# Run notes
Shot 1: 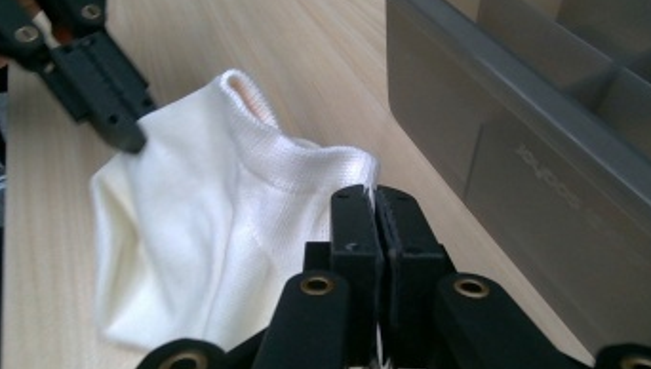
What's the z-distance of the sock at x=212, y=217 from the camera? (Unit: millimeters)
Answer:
143
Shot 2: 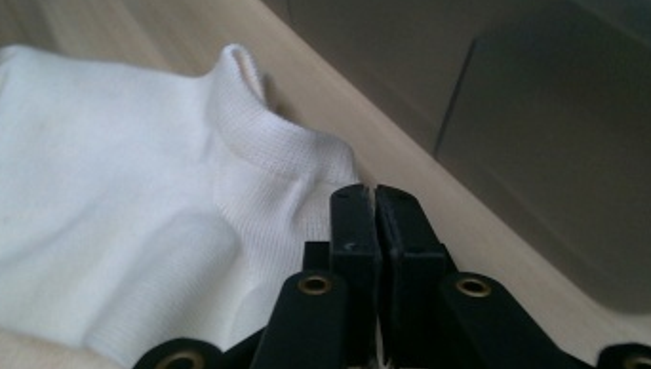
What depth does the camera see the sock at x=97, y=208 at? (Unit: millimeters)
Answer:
95
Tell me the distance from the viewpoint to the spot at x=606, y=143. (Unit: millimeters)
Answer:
76
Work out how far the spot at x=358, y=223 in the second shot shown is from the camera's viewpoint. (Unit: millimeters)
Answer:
80
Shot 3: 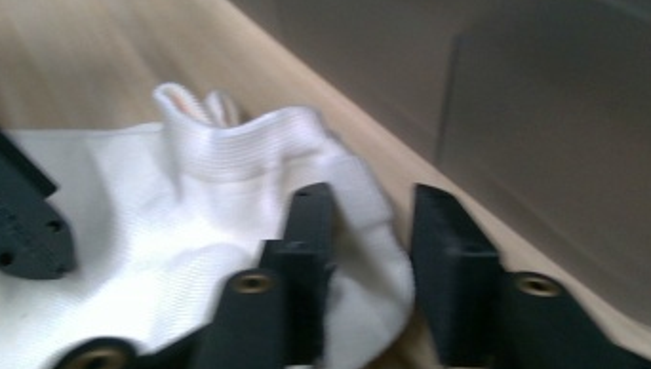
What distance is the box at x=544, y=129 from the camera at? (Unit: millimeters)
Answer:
79
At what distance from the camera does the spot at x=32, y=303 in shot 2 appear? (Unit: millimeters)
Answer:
86
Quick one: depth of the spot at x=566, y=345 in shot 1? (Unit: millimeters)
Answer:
138
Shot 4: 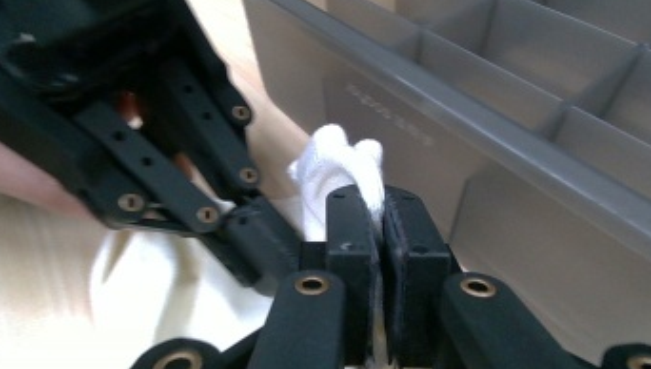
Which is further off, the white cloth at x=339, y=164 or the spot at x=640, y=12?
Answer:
spot at x=640, y=12
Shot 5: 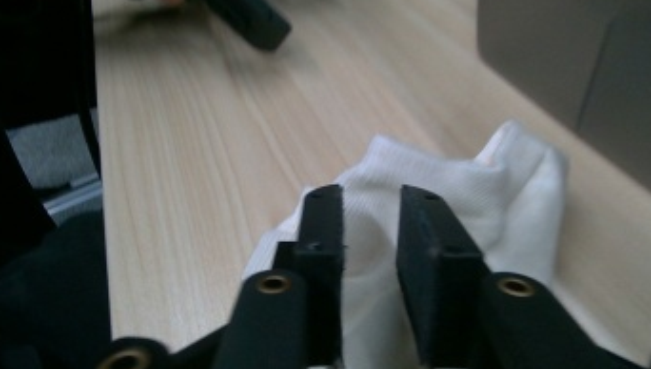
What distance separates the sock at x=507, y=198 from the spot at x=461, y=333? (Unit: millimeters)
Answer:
61
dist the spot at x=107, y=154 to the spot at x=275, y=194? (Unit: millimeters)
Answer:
99
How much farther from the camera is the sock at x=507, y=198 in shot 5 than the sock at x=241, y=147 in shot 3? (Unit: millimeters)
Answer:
30
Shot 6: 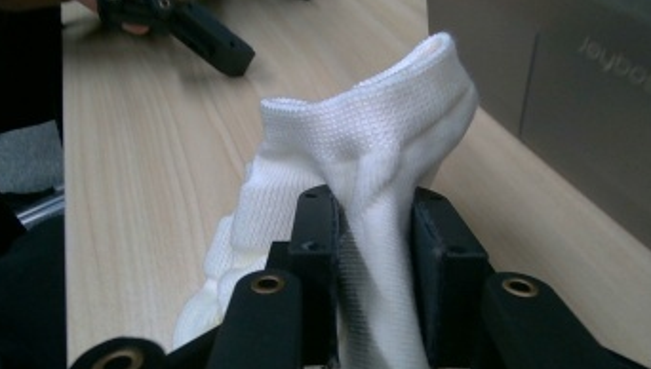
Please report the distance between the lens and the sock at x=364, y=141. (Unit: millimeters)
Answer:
91
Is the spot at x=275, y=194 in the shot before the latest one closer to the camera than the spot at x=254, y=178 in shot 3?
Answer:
nope
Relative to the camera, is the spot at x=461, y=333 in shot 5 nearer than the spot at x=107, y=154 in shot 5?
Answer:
yep
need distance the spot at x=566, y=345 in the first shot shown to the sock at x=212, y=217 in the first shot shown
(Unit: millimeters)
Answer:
128
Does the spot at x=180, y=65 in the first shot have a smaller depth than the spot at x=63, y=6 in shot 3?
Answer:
nope
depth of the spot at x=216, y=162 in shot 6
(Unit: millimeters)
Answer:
193
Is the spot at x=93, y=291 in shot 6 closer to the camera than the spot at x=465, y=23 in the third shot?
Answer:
nope
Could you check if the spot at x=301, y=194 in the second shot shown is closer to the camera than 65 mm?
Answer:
nope
